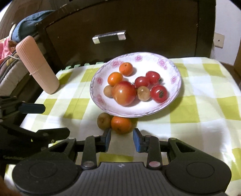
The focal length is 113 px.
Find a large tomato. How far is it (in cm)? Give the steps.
Location: (124, 93)
Opposite edges: (117, 84), (131, 102)
Apparent size = √((131 - 117)² + (102 - 84)²) = 23 px
Physical size ≈ 4.2 cm
Distance = focal length × physical size / apparent size = 113 × 4.2 / 23 = 20.6 cm
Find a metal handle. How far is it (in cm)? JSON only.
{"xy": [109, 36], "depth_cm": 24.8}
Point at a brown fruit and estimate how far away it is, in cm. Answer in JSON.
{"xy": [104, 120], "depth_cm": 18.5}
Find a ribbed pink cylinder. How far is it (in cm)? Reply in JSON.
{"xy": [38, 65], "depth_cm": 22.1}
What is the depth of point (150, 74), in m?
0.216
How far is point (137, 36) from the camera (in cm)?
24.7
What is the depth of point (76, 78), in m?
0.318
